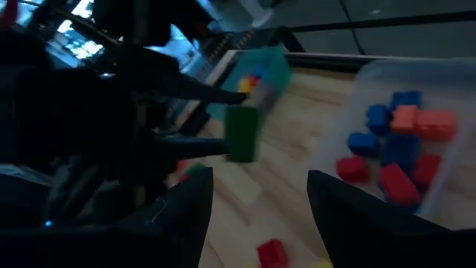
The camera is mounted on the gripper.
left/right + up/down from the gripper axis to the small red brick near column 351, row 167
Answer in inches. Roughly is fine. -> To line the gripper up with the small red brick near column 351, row 167 in its own frame, it should move 5 inches to the right and 3 inches down.
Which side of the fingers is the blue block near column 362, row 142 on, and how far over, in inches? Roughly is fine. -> Measured sideways from the fingers, the position of the blue block near column 362, row 142 is 6 inches to the right.
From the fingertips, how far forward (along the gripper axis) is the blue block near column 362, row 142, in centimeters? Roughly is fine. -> Depth-wise, along the approach, the blue block near column 362, row 142 lies in front of the fingers by 19 centimeters.
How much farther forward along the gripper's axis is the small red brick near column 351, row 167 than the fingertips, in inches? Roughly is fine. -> Projected onto the approach axis, the distance from the fingertips to the small red brick near column 351, row 167 comes to 7 inches.
